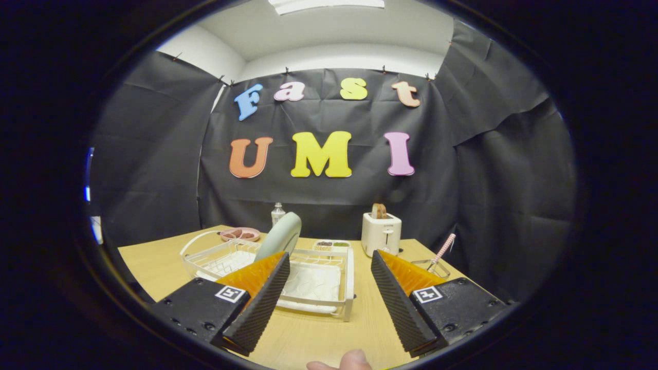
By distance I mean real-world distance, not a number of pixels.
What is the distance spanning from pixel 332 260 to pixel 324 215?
434 millimetres

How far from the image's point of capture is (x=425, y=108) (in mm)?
915

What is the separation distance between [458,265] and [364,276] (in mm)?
839

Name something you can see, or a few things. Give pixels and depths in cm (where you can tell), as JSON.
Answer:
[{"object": "pink checked handle", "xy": [443, 250]}, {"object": "small tray", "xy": [332, 244], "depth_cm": 69.0}, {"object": "white toaster", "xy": [381, 234], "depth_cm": 54.9}, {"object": "white dish rack", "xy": [348, 280]}, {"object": "small bottle", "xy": [277, 212], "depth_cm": 66.6}, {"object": "small wire basket", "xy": [431, 267]}]

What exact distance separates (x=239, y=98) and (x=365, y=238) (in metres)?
1.381

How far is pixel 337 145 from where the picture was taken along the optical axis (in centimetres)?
94.7

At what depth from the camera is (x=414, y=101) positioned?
943 millimetres

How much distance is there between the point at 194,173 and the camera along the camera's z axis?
849mm

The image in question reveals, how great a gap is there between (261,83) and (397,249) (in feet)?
4.989

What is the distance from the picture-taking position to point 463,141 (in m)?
0.763

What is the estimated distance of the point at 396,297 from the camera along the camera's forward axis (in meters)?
0.072

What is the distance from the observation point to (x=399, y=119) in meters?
0.953

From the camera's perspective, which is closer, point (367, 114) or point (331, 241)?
point (331, 241)

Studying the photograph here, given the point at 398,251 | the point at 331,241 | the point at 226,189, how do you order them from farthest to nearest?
1. the point at 226,189
2. the point at 331,241
3. the point at 398,251

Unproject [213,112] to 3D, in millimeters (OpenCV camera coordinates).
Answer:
(-961, -705, 907)

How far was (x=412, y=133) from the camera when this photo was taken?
0.926m

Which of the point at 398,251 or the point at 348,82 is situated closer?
the point at 398,251

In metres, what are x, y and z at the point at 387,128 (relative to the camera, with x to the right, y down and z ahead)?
(0.341, -0.443, 0.954)
